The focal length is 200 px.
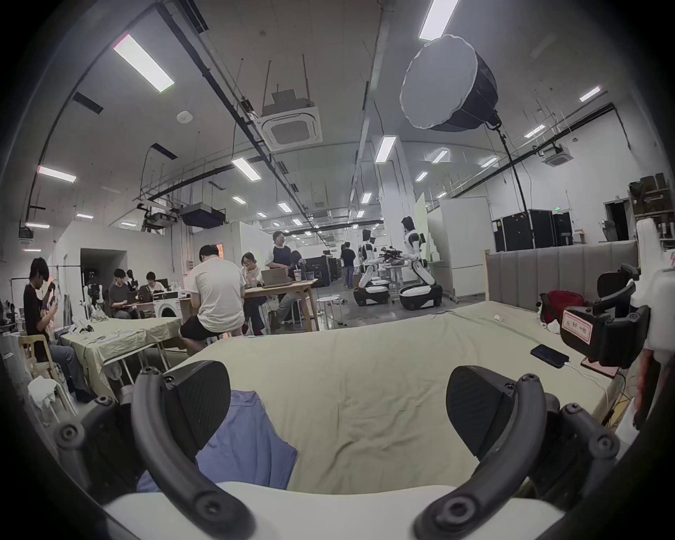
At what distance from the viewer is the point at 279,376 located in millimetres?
703

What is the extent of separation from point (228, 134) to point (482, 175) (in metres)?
9.19

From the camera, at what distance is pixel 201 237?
264.38 inches

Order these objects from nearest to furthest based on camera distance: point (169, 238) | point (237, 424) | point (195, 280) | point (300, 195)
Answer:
point (237, 424) < point (195, 280) < point (169, 238) < point (300, 195)

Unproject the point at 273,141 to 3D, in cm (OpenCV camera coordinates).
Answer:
(-115.3, -231.2, 298.6)

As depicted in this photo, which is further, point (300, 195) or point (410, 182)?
point (300, 195)

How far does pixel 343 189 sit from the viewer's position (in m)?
8.21

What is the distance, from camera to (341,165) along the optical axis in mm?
6866

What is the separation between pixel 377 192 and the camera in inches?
280.01

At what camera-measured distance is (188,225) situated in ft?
20.73

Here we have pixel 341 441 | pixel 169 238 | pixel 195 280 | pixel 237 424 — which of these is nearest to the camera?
pixel 341 441

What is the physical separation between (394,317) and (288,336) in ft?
6.81

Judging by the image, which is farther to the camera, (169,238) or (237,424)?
(169,238)

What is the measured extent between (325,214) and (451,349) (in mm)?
8550

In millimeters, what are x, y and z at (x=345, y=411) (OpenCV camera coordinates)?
(20, 391, 466)

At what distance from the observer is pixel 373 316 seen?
3143mm

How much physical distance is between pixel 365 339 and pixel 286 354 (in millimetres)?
415

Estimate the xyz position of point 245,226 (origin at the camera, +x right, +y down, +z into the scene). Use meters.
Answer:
(-3.547, -1.679, 7.043)

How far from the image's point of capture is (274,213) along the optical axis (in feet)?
26.94

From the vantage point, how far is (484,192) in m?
6.39

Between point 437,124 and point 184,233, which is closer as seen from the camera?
point 437,124

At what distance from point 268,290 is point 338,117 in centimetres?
513.1

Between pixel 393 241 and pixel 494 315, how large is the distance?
5290 mm
